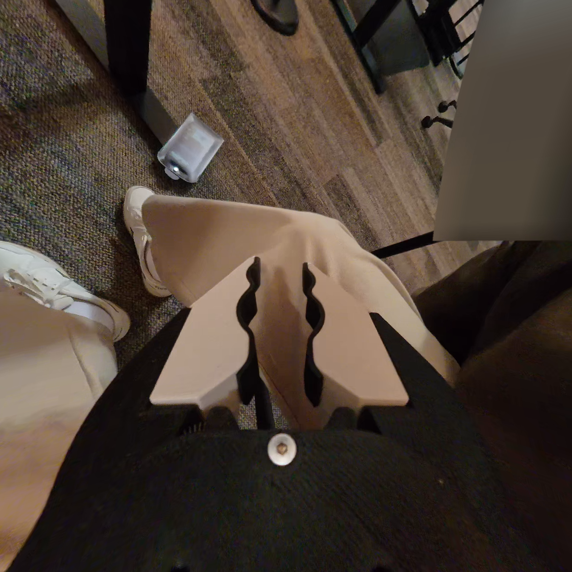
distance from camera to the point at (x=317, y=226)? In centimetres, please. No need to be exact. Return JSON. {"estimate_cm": 16}
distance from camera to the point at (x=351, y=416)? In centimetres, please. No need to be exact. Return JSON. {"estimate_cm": 6}
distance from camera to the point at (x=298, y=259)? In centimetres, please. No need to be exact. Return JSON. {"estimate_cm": 16}
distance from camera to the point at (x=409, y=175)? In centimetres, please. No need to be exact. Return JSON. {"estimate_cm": 142}
